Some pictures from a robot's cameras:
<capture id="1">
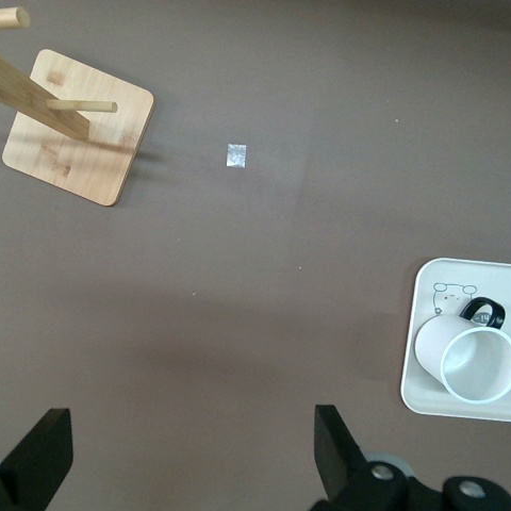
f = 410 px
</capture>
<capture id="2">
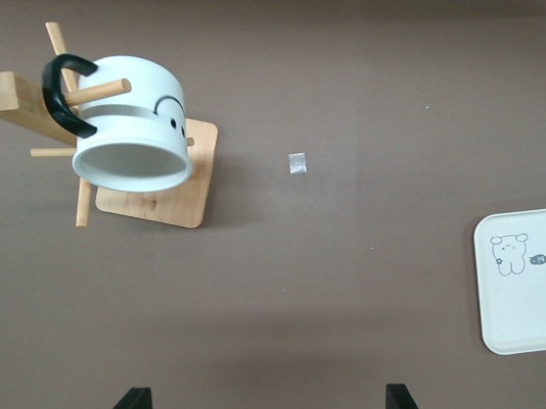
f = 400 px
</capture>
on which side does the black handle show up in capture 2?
Left.
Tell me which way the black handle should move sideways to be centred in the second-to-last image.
Left.
